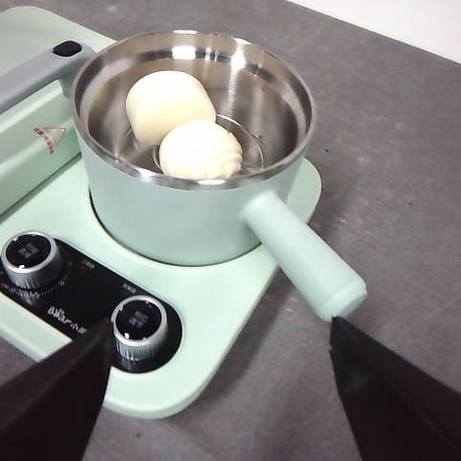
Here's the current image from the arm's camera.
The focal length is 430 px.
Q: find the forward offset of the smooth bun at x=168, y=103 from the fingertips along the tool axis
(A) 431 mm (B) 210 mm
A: (B)
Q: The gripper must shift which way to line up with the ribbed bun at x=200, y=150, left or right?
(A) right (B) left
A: (B)
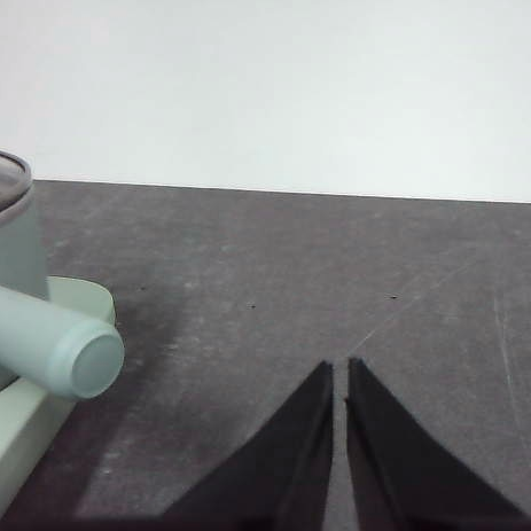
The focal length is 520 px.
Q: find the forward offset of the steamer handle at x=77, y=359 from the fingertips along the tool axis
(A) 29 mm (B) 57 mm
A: (B)
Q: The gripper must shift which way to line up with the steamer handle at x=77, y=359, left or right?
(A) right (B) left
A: (B)
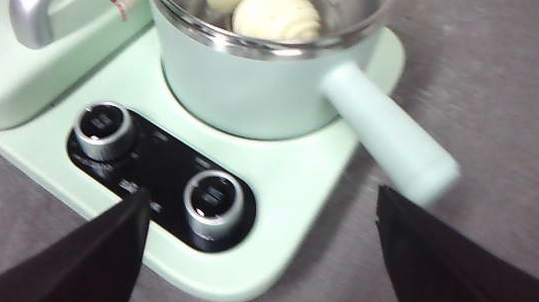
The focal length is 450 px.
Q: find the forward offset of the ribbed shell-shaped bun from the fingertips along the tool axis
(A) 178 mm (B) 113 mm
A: (A)
